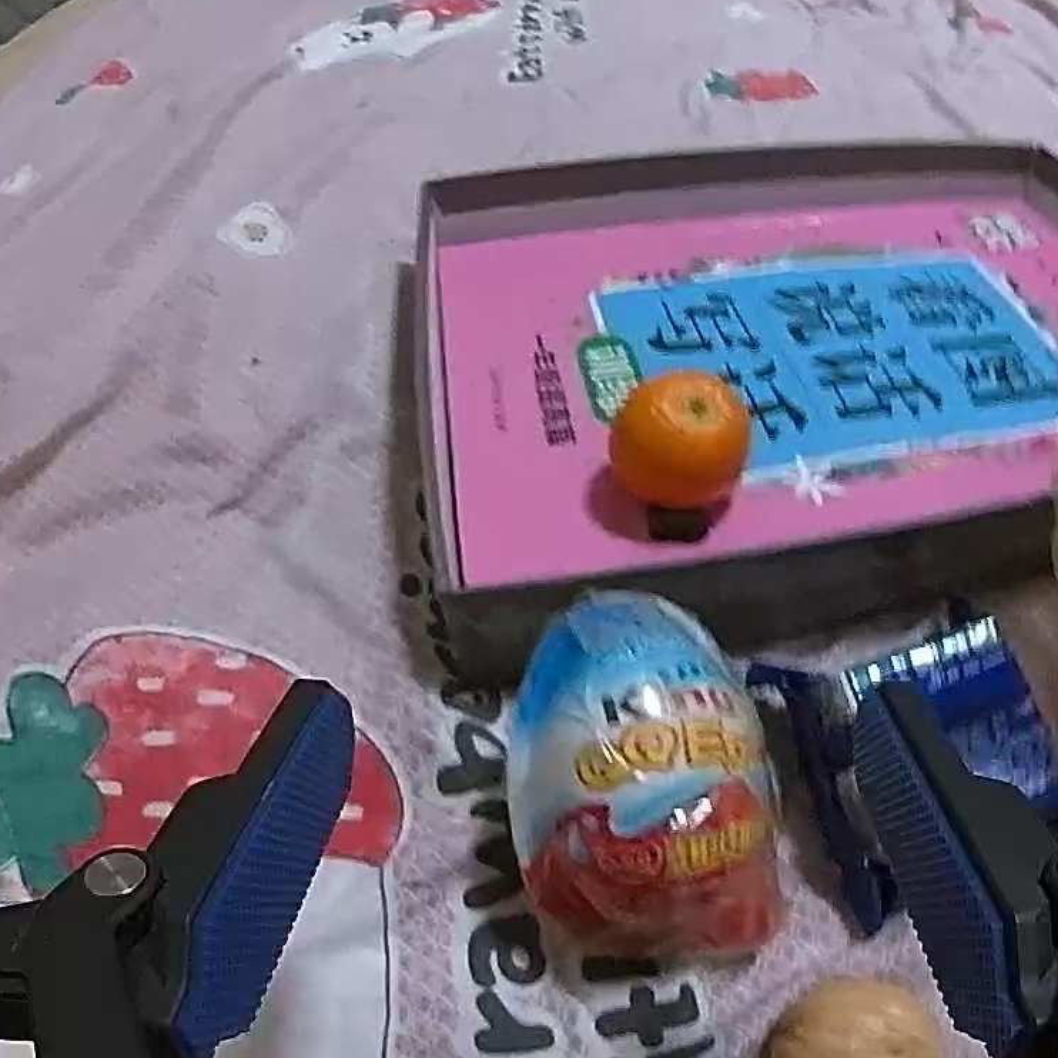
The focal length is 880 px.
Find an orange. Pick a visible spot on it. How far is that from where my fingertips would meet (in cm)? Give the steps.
Where the fingertips would meet: pixel (610, 692), depth ~ 13.1 cm
Orange: pixel (685, 428), depth ~ 23.2 cm
Ahead = object depth - fingertip depth = 23.2 - 13.1 = 10.1 cm
Right of the fingertips ~ 2.0 cm
Down from the fingertips ~ -4.4 cm
Straight-line distance = sqrt(ahead**2 + right**2 + down**2) = sqrt(10.1**2 + 2.0**2 + (-4.4)**2) = 11.2 cm
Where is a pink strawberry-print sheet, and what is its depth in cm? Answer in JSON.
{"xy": [130, 459], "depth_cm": 26.9}
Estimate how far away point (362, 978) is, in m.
0.15
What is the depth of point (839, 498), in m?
0.25
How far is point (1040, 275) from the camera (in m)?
0.34
